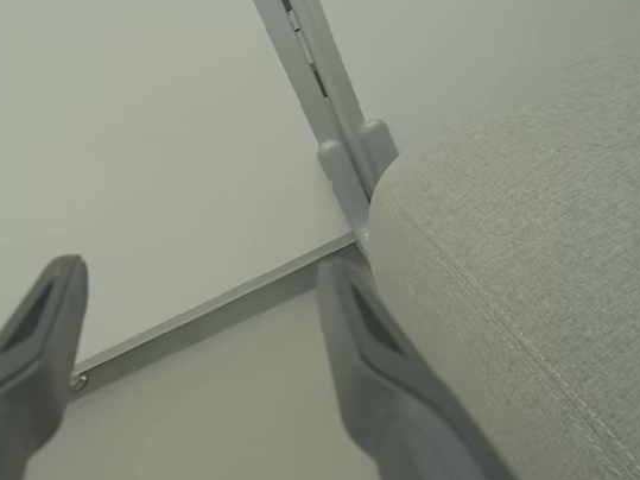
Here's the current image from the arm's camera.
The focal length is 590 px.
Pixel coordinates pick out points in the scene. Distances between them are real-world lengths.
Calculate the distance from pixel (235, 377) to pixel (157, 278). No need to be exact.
approx. 0.20 meters
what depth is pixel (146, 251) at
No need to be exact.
approx. 0.89 meters
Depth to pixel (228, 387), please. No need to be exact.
approx. 0.89 meters
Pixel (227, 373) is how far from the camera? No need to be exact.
approx. 0.92 meters
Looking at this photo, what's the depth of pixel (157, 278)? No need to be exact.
approx. 0.92 meters
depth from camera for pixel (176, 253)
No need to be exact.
approx. 0.90 meters
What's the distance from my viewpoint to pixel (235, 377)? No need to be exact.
approx. 0.90 meters
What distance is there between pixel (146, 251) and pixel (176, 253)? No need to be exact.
approx. 0.05 meters
